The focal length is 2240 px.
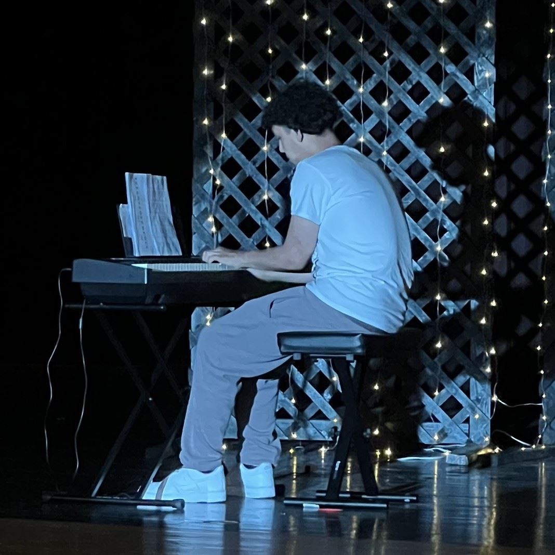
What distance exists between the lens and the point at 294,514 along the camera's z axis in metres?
5.52

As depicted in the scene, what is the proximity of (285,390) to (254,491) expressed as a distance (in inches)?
79.6

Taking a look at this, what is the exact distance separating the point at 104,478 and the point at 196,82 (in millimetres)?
2206

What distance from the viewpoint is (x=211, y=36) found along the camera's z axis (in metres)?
7.85

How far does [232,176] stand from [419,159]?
1.38m

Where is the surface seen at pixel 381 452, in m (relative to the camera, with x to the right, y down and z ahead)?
(0.35, 0.59, 7.53)

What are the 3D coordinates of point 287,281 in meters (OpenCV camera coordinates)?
(0.03, 0.01, 6.23)

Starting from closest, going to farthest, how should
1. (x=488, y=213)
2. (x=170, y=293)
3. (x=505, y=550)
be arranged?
(x=505, y=550), (x=170, y=293), (x=488, y=213)

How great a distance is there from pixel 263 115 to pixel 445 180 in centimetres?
181

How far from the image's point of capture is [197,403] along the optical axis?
5.76 meters

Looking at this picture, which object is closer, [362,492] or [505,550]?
[505,550]

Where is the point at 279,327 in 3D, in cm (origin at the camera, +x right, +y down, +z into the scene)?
(1, 13, 574)

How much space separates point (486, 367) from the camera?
24.9 ft

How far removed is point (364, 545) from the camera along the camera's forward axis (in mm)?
4742

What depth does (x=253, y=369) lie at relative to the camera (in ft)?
19.0

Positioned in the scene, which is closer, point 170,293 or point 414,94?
point 170,293

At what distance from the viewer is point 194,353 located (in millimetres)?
7621

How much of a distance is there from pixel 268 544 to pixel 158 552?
293 millimetres

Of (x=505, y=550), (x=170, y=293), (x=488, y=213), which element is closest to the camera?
(x=505, y=550)

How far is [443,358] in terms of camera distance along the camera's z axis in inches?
305

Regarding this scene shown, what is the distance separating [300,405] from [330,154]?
2.41 m

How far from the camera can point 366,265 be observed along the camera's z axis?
5.70 metres

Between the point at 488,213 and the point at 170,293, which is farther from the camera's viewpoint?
the point at 488,213
